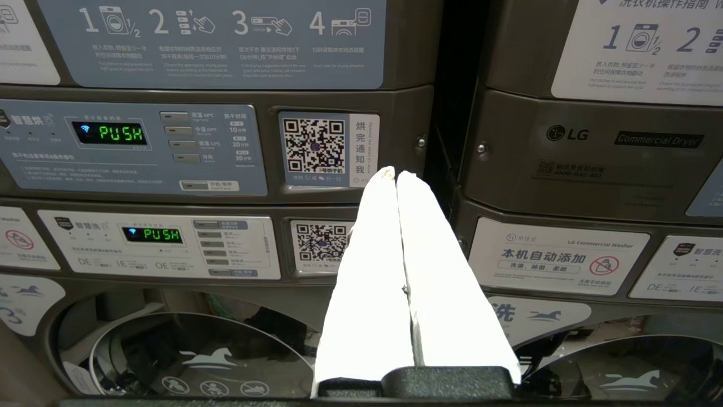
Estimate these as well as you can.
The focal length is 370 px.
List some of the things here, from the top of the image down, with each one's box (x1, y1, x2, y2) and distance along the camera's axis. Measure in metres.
- gray stacked washer dryer: [0, 0, 442, 397], 0.406 m
- gray stacked washer dryer: [434, 0, 723, 400], 0.396 m

